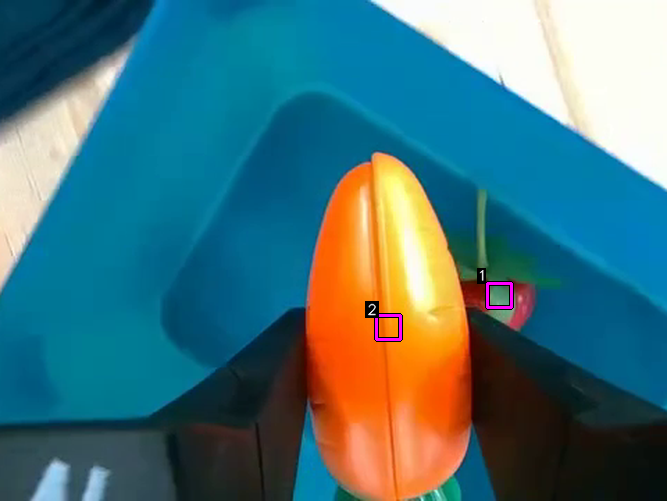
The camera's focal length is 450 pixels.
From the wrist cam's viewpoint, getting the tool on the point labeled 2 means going up.
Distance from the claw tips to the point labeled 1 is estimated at 4 cm.
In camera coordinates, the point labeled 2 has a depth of 8 cm.
